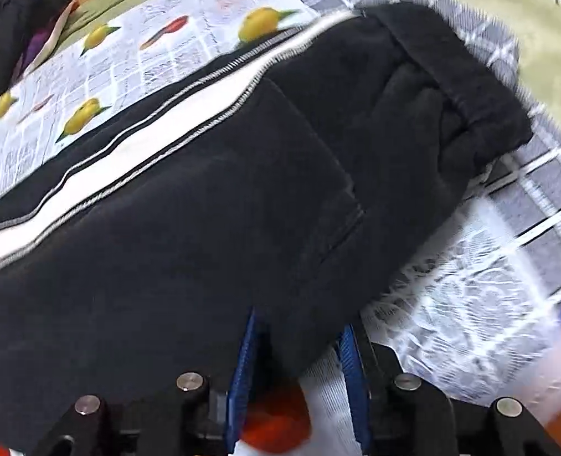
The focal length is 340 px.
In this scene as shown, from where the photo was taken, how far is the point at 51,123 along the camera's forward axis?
0.377m

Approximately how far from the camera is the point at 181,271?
18.2cm

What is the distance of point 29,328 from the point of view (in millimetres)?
183

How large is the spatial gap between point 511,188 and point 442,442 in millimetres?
173

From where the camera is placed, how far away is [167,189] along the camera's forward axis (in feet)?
0.684

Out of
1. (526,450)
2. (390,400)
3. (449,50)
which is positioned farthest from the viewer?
(449,50)

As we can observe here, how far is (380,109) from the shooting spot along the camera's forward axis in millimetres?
165

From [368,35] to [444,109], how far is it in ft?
0.222

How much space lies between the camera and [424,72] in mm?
160

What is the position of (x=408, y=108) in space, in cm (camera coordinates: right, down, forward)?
(6.5, -6.1, 15.7)

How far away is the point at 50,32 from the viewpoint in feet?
1.982

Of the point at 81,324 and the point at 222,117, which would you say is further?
the point at 222,117

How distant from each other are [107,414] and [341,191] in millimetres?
138

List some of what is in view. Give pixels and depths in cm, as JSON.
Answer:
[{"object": "pants", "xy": [181, 209], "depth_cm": 19.8}]

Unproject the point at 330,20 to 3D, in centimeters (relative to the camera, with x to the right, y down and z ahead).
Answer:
(3.4, -14.8, 20.9)

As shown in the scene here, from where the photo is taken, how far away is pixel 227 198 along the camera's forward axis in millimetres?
195

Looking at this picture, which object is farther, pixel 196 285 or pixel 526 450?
pixel 196 285

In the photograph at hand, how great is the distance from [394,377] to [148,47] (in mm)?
485
